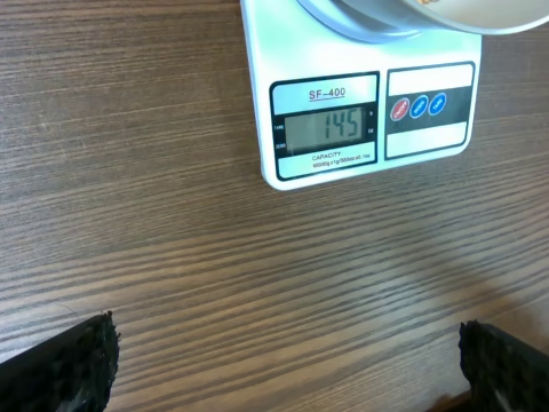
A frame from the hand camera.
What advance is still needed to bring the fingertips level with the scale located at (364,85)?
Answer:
Roughly 15.2 centimeters.
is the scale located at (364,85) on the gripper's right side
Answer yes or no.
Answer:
Yes.
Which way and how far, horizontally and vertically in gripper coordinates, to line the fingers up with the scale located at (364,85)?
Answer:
3.9 centimeters to the right, 4.0 centimeters up.
